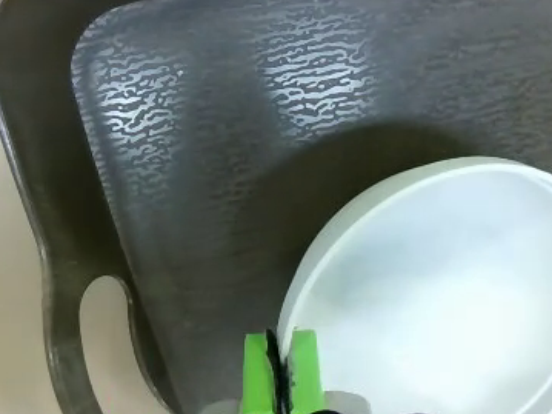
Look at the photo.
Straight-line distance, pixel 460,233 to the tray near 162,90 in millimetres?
104
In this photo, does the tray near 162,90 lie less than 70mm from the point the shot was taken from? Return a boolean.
False
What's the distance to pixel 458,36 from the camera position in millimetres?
183
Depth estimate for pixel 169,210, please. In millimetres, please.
188
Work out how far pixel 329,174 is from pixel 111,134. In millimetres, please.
75
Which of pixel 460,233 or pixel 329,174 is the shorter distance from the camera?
pixel 460,233
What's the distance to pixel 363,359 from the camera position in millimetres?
176
